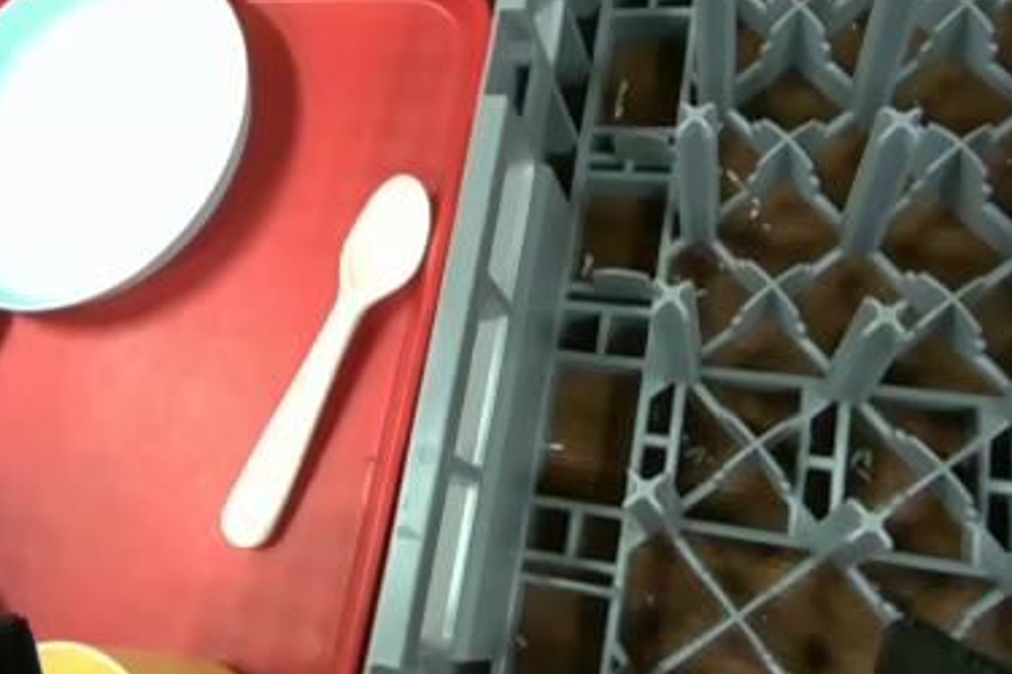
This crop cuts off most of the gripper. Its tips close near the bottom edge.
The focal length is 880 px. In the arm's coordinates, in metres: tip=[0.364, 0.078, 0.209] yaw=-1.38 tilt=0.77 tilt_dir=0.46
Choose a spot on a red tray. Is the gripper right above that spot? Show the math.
Red tray: pixel (71, 478)
Spot straight below the gripper: (619, 634)
Offset right in the picture ≈ -0.230 m
Offset up in the picture ≈ 0.062 m
Picture right, in the arm's axes = (cos(yaw), sin(yaw)) = (cos(-1.38), sin(-1.38)) = (0.190, -0.982)
Picture up, in the arm's axes = (-sin(yaw), cos(yaw)) = (0.982, 0.190)
Move = offset right · picture right + offset up · picture up = -0.230 · (0.190, -0.982) + 0.062 · (0.982, 0.190) = (0.017, 0.238) m
Goal = tip + move = (0.364, 0.078) + (0.017, 0.238) = (0.381, 0.316) m
Length of the move = √(0.017² + 0.238²) = 0.239 m
Lined up (within 0.02 m)? 0.239 ≥ 0.02, so no
